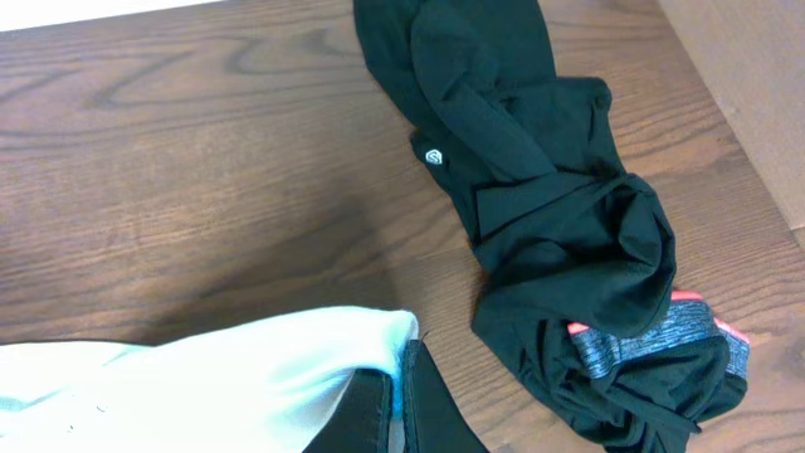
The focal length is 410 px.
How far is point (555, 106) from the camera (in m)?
0.442
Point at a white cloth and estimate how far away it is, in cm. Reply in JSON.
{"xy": [93, 400], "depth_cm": 31.6}
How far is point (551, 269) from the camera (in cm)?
34.7
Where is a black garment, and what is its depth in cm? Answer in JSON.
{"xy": [562, 218], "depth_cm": 37.2}
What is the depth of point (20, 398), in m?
0.322
